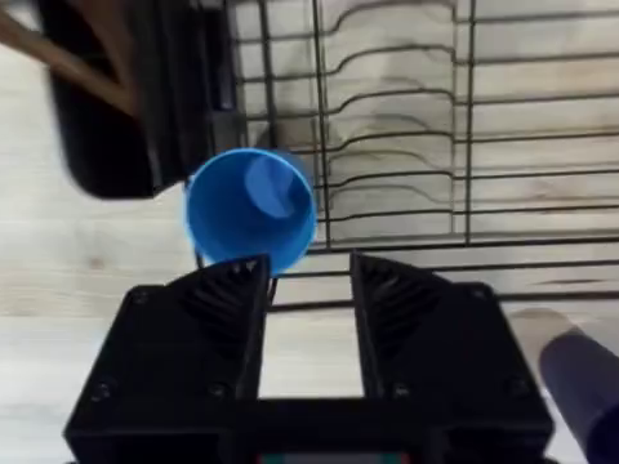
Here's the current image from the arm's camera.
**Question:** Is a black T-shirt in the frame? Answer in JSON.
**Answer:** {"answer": false}

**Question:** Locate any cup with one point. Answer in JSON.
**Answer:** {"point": [253, 210]}

